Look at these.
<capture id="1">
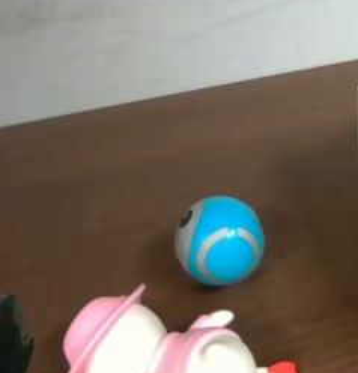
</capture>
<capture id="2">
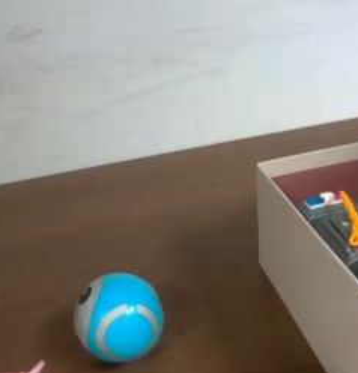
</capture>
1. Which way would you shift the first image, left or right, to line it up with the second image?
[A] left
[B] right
[A]
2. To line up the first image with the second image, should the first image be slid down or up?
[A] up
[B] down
[B]
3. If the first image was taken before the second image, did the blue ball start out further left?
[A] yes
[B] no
[B]
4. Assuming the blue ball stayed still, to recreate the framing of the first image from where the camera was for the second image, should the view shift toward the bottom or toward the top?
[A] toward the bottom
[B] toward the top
[A]
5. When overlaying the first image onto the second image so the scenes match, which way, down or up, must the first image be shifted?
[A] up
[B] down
[B]
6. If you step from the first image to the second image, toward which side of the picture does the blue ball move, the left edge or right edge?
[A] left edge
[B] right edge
[A]
